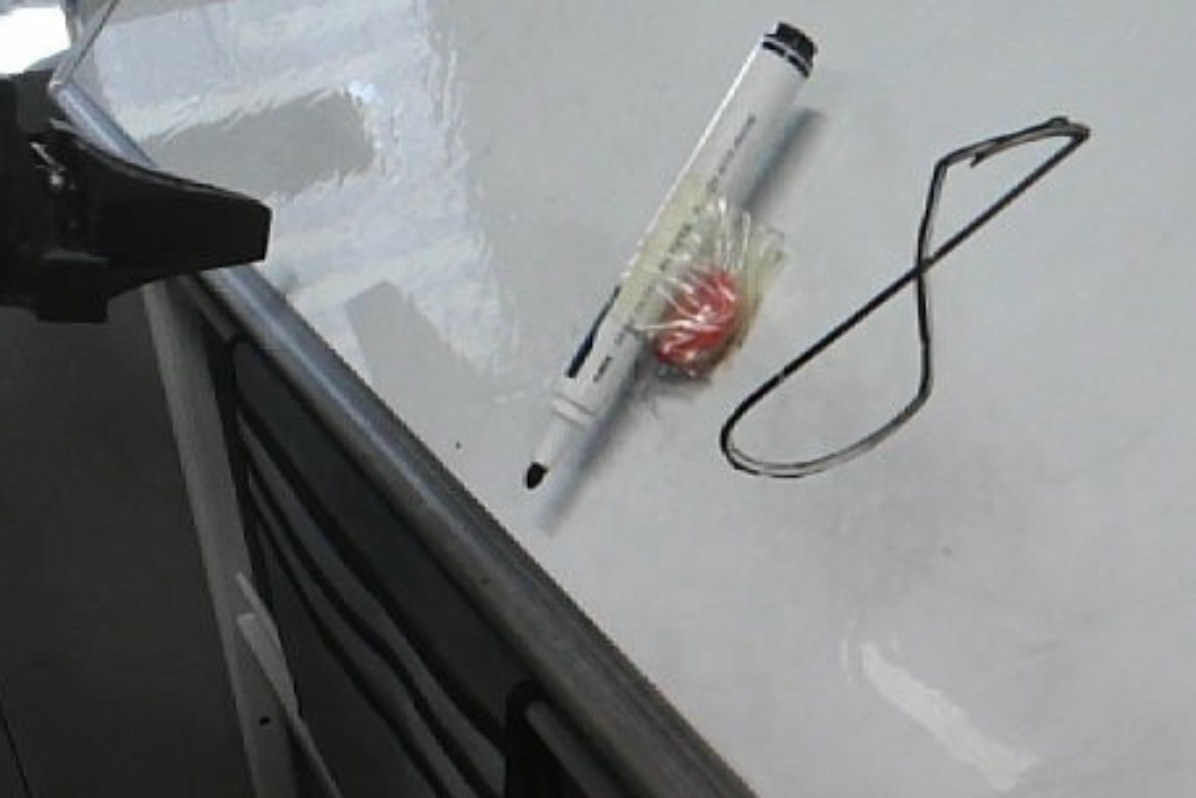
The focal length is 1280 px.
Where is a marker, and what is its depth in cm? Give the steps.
Position in the image: (727, 156)
Endpoints: (533, 486), (801, 35)
Apparent span = √((801 − 533)² + (486 − 35)²) = 525 px
Physical span ≈ 13.6 cm
Distance from the camera = focal length × physical span / apparent span = 1280 × 13.6 / 525 = 33.2 cm
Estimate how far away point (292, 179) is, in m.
0.553
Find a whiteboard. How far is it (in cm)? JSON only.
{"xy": [1165, 673], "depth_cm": 23.8}
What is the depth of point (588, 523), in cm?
35.2
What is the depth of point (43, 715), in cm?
107.1
